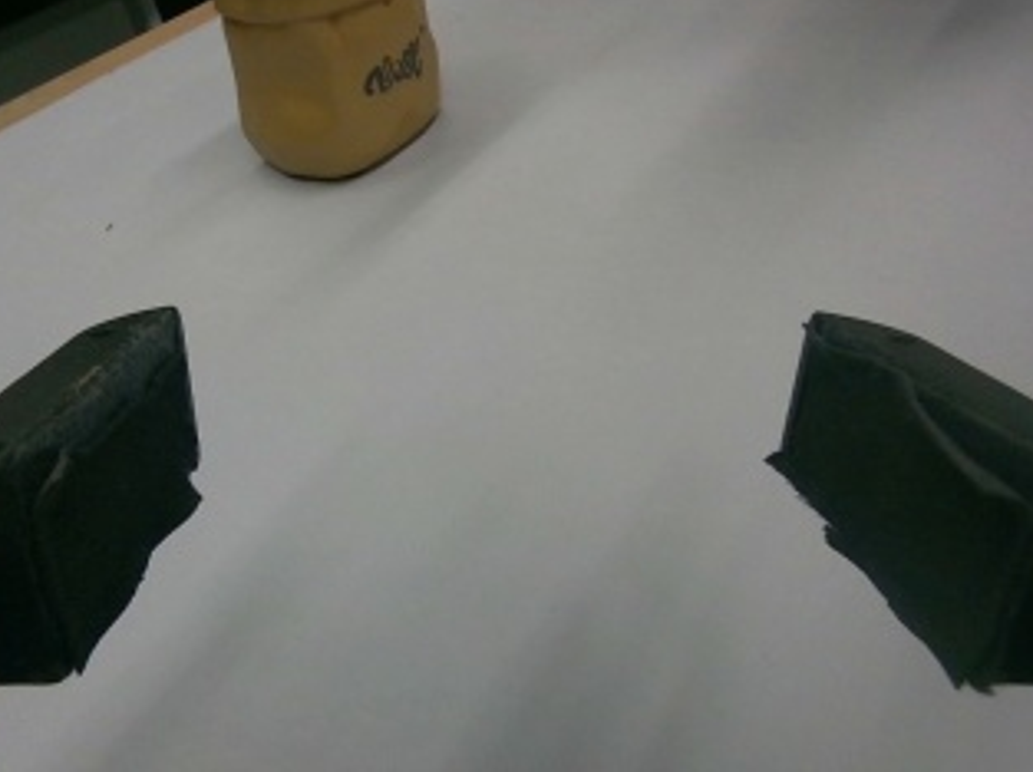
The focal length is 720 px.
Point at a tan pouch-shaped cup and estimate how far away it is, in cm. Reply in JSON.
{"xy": [328, 61], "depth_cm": 25.0}
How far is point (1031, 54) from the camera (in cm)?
27.4
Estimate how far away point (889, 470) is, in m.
0.079
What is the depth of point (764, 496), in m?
0.159
